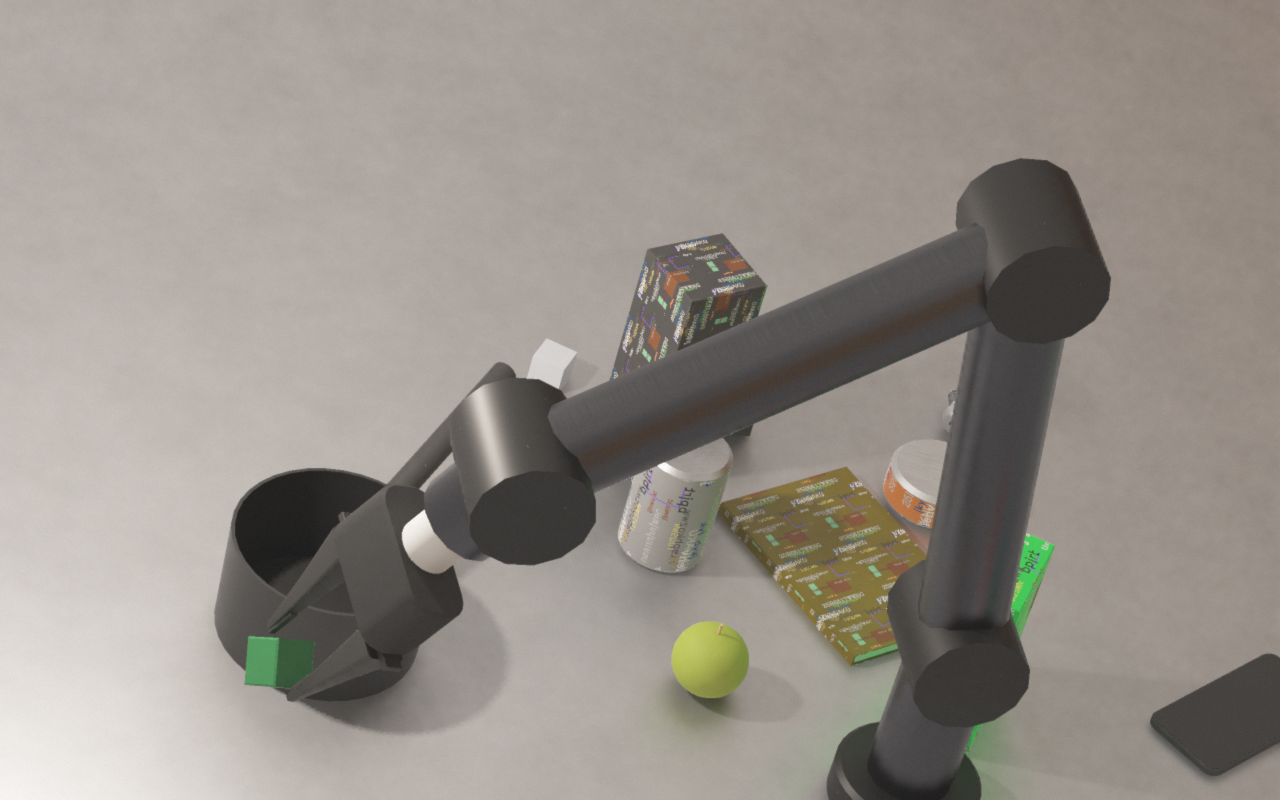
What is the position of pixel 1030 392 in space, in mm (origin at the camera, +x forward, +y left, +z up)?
(3464, -284, 5)

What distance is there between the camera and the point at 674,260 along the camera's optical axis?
3.913 metres

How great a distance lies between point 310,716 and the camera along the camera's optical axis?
3711 millimetres

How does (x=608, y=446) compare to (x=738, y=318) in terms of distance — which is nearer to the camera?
(x=608, y=446)

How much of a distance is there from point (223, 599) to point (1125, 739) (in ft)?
2.475

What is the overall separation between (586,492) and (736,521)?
65.6cm

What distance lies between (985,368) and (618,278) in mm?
813

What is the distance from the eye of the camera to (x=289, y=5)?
442.0 cm

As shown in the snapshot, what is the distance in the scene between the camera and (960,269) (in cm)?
338.0

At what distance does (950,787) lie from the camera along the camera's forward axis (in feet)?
12.328

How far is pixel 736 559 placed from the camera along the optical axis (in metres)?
3.966

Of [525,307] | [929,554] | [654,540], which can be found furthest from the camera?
[525,307]

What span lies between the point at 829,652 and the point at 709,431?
1.873 feet

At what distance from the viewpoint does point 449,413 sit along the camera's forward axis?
4.026 m

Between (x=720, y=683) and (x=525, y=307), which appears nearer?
(x=720, y=683)

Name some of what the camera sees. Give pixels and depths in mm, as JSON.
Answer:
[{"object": "phone", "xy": [1226, 717], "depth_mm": 3941}]

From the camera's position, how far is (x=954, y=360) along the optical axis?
4.238 metres

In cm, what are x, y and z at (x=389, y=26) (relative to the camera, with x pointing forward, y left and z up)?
(443.0, 23.3, 34.8)
